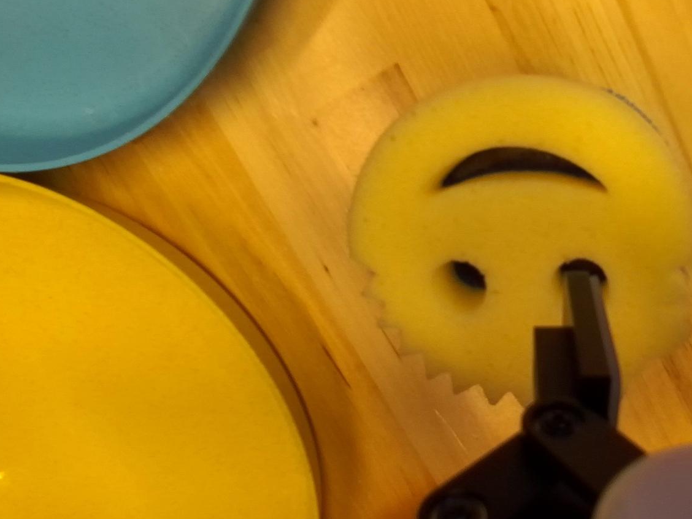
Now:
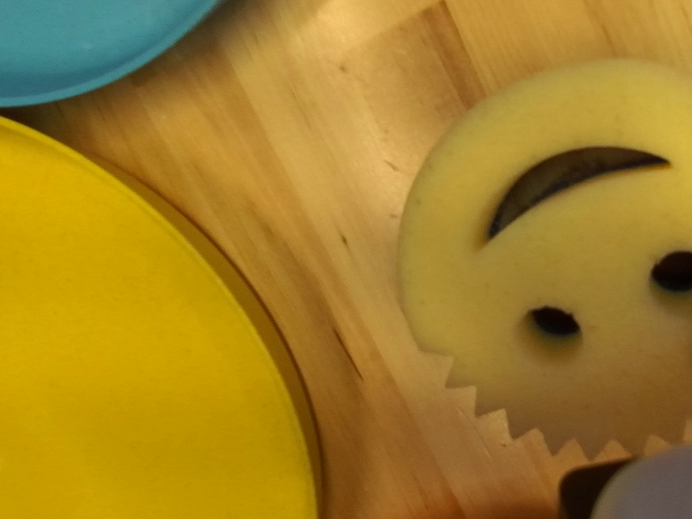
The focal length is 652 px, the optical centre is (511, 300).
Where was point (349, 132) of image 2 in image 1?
[324, 177]
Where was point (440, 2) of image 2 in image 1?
[395, 65]
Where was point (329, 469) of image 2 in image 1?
[325, 465]
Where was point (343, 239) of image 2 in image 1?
[324, 268]
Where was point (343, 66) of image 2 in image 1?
[315, 121]
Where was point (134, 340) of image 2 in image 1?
[146, 362]
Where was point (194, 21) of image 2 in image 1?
[185, 96]
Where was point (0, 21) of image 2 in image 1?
[11, 92]
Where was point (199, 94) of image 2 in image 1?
[191, 149]
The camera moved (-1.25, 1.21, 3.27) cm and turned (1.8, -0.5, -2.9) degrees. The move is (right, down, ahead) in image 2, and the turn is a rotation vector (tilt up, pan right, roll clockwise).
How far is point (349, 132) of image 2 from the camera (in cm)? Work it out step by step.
Match in image 1: (324, 177)
Lens distortion: small
Corrected for the turn = (324, 177) rotated by (-1.8, 0.5, 2.9) degrees = (337, 189)
Disparity in y = 189 − 132 = 57 px
Pixels from centre = 189 − 300 = -111 px
Depth = (focal length × move down − pixels from centre × move ahead) / disparity = (652 × 1.21 − (-111) × 3.27) / 57 = (788.92 − (-362.97)) / 57 = 1151.89 / 57 = 20.2 cm
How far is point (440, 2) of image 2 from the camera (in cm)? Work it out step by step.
Match in image 1: (395, 65)
Lens distortion: small
Corrected for the turn = (395, 65) rotated by (-1.8, 0.5, 2.9) degrees = (413, 83)
Disparity in y = 83 − 2 = 81 px
Pixels from centre = 83 − 300 = -217 px
Depth = (focal length × move down − pixels from centre × move ahead) / disparity = (652 × 1.21 − (-217) × 3.27) / 81 = (788.92 − (-709.59)) / 81 = 1498.51 / 81 = 18.5 cm
